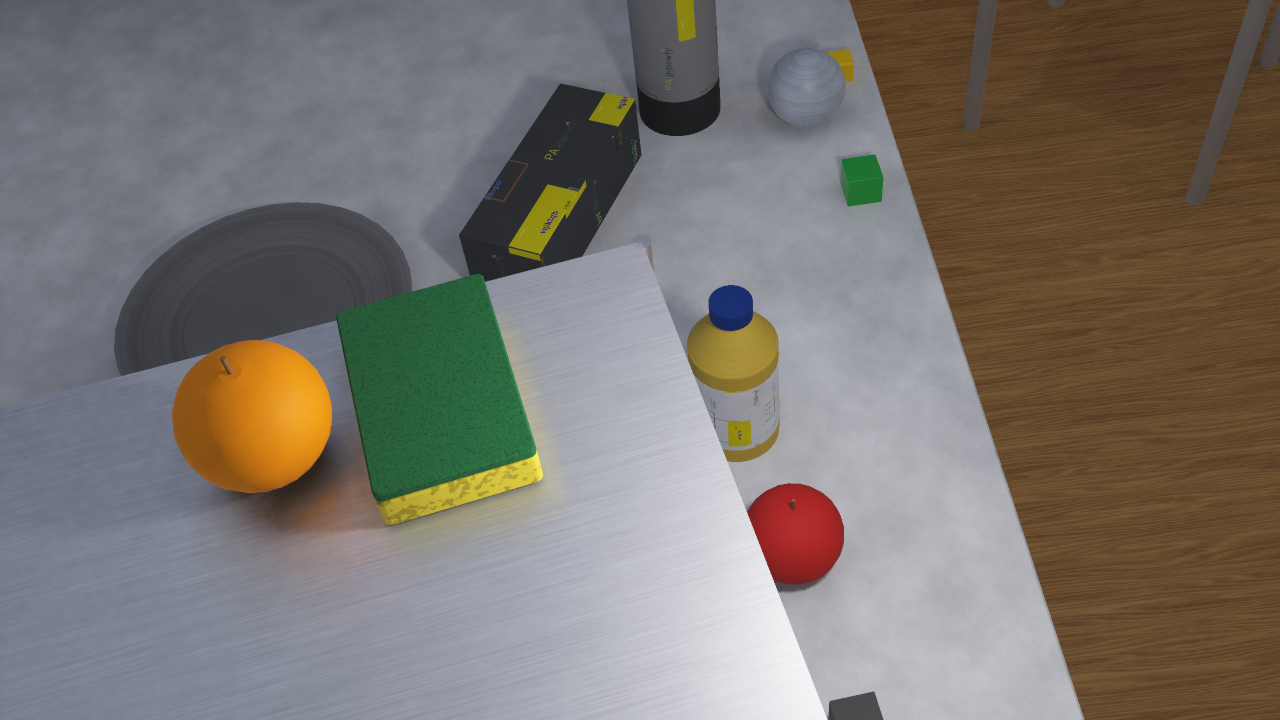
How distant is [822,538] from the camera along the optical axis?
34.50 inches

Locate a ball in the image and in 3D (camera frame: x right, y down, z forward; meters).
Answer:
(806,87), at (0.145, -0.237, 1.156)

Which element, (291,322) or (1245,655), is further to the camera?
(1245,655)

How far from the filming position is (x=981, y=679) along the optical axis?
2.831 feet

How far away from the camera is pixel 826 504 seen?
890mm

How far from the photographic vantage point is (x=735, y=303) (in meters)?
0.892

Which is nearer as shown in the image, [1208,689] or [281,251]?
[281,251]

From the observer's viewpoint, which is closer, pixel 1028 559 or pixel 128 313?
pixel 1028 559

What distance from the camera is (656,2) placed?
1.104 meters

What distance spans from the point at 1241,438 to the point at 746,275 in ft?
3.433

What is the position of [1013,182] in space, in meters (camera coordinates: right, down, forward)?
(0.610, -0.290, 2.166)

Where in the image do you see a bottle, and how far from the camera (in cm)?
[737,373], 90.6 cm

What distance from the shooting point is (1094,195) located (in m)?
2.132

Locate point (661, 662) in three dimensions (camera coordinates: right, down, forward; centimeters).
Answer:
(0.9, 12.5, 54.7)

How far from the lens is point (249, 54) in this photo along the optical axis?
134.9cm

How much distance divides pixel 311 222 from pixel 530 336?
1.852ft

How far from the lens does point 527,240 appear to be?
41.52 inches

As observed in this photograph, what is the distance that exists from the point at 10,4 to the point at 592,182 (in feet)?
2.504

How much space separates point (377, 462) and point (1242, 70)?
1.688 meters
